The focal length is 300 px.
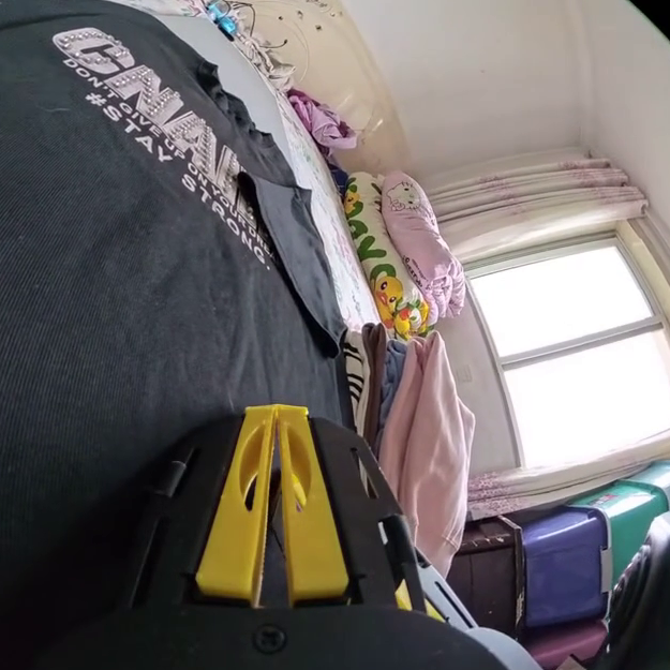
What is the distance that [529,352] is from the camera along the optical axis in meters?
1.946

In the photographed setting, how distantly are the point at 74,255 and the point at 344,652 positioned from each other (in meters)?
0.164

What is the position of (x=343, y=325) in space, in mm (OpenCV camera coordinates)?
(14, -16, 496)

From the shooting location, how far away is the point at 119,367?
0.105 meters

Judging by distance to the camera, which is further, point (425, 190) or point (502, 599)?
point (425, 190)

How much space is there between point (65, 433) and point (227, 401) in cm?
10.0

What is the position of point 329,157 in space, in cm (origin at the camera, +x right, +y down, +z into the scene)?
(0.8, -124.4, 196.0)

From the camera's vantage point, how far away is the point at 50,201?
0.093m

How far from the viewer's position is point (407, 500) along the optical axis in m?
0.393

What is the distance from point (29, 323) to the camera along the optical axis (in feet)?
0.235

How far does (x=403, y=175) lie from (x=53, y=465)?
6.771 feet

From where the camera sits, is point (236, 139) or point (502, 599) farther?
point (502, 599)

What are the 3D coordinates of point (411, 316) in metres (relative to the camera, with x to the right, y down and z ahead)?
(0.390, -0.100, 1.551)

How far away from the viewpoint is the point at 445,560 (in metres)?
0.462

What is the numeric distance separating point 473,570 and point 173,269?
1.253 m

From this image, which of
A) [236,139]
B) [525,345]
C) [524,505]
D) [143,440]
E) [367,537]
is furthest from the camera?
[525,345]

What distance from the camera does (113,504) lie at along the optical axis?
77 millimetres

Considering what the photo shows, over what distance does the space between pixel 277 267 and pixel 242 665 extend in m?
0.333

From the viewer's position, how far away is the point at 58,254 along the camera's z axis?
0.091 m

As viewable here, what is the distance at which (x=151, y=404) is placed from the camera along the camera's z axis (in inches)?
4.50

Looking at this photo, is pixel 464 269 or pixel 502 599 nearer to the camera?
pixel 502 599

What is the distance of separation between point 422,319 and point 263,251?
1.454 metres

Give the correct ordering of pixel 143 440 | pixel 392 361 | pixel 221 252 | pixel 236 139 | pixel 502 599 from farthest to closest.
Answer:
1. pixel 502 599
2. pixel 392 361
3. pixel 236 139
4. pixel 221 252
5. pixel 143 440
